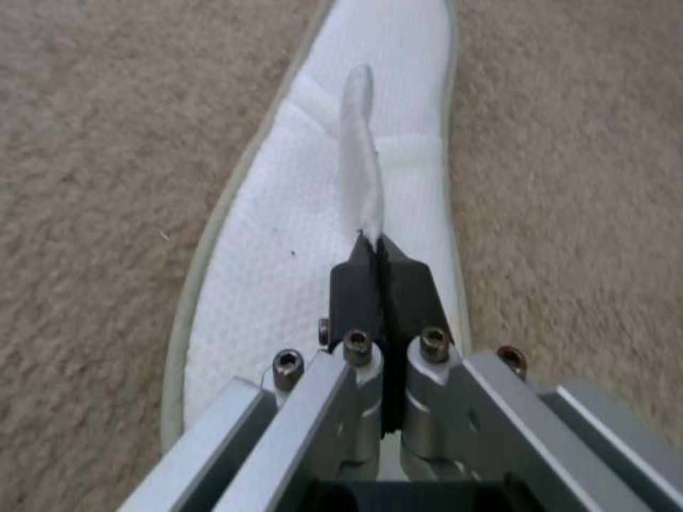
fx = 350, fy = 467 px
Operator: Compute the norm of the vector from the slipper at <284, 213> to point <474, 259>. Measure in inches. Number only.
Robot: 3.8
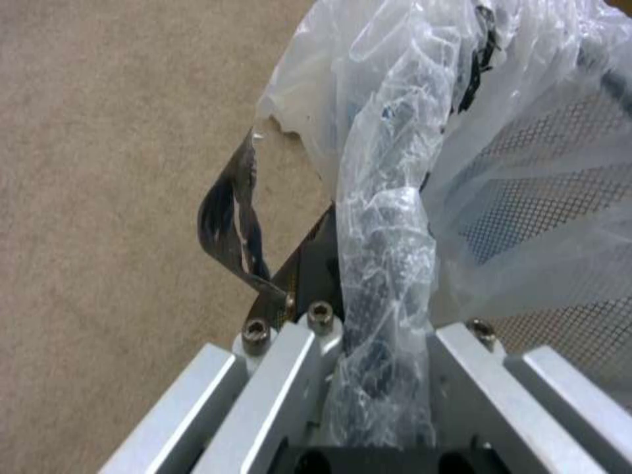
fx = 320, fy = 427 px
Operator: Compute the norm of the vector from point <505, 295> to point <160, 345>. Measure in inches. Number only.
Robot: 15.0
